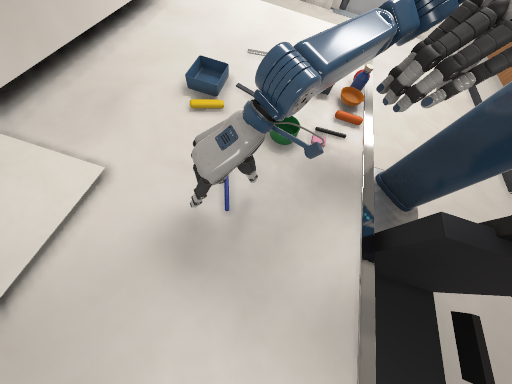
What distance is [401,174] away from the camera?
1.086 metres

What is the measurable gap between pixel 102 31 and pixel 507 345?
2.840 metres

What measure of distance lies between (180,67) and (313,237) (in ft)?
2.661

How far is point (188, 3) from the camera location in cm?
96.9

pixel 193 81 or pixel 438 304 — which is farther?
pixel 438 304

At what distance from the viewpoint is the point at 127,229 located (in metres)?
0.459

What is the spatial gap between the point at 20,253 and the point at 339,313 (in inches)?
28.06

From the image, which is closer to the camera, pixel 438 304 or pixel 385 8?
pixel 385 8

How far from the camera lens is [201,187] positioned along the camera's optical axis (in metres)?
0.367

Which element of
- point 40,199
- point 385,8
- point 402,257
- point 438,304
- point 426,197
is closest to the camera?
point 385,8

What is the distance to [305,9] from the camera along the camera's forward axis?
291.7 cm

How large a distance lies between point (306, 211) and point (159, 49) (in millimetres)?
884

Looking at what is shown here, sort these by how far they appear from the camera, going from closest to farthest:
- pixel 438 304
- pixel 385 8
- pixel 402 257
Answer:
pixel 385 8 → pixel 402 257 → pixel 438 304

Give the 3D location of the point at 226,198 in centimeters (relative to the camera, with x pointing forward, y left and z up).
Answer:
(52.0, 8.3, -1.8)

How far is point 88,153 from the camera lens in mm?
532

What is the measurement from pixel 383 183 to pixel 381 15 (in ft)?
3.472

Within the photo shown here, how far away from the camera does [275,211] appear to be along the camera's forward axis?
53.4 centimetres

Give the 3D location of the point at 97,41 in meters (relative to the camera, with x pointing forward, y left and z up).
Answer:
(0.744, 0.634, 0.602)

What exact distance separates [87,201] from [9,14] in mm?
522

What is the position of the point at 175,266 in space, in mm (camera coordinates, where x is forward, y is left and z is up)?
(439, 190, -176)

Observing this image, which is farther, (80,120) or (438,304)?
(438,304)

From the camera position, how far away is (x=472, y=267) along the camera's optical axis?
464mm

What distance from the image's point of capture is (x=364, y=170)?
2.098 ft
